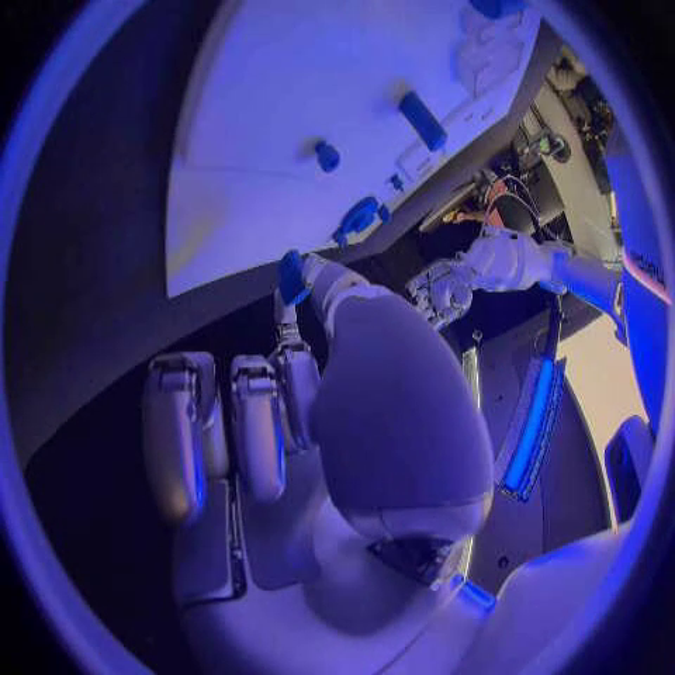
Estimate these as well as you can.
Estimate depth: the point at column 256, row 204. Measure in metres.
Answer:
Close to 0.123 m.
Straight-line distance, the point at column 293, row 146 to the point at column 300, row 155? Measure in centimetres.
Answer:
They're about 1.1 cm apart.
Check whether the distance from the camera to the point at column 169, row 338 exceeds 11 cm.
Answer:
Yes.
